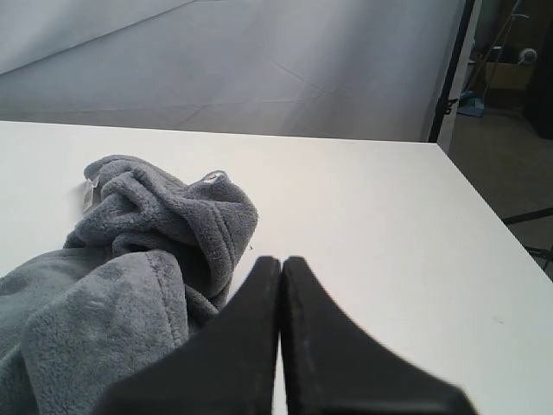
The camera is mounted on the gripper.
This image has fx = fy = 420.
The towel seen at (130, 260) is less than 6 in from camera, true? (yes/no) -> no
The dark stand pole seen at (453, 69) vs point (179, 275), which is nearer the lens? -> point (179, 275)
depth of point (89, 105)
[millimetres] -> 775 mm
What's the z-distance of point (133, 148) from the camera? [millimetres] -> 514 mm
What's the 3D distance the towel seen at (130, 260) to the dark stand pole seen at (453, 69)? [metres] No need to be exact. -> 0.69 m
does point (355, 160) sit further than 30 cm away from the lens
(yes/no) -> yes
